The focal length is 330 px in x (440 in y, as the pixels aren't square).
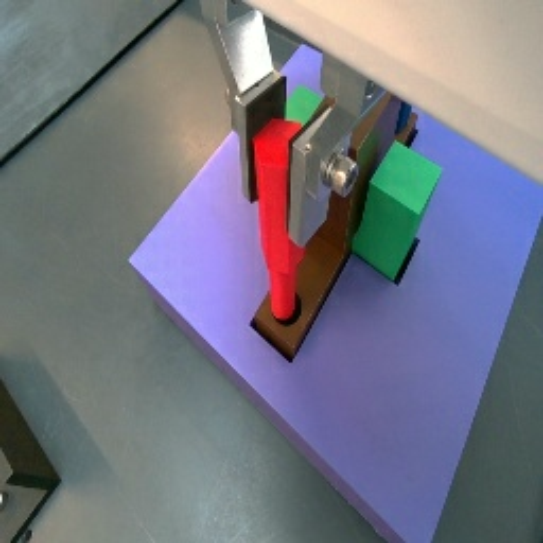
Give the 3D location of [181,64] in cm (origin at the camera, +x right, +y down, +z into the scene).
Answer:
(-10.5, -19.4, 41.1)

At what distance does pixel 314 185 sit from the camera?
12.2 cm

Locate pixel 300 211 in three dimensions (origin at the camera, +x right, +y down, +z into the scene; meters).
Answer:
(0.014, -0.018, 0.135)

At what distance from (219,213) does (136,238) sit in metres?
0.11

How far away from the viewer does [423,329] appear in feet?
0.68

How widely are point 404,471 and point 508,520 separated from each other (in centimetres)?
9.6

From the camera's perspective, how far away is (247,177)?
5.95 inches

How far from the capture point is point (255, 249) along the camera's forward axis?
0.24m

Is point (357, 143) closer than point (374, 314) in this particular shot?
Yes

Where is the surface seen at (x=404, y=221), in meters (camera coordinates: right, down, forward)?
(0.078, -0.021, 0.186)

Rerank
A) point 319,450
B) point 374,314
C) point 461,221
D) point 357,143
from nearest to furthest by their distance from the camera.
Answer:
1. point 357,143
2. point 319,450
3. point 374,314
4. point 461,221

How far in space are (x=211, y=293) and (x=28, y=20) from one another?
35.9cm

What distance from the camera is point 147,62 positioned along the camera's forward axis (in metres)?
0.42

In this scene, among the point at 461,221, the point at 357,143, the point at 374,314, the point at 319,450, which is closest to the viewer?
the point at 357,143

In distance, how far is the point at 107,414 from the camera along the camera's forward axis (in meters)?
0.26

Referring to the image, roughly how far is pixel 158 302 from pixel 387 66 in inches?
9.27

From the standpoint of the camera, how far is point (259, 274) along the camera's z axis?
231 millimetres

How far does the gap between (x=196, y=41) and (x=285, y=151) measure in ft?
1.18

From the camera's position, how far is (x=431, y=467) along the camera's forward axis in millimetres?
179

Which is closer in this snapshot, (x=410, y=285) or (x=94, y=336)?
(x=410, y=285)

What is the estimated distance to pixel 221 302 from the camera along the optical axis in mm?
225

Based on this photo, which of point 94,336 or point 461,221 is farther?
point 94,336

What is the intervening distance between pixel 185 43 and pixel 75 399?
1.131 ft
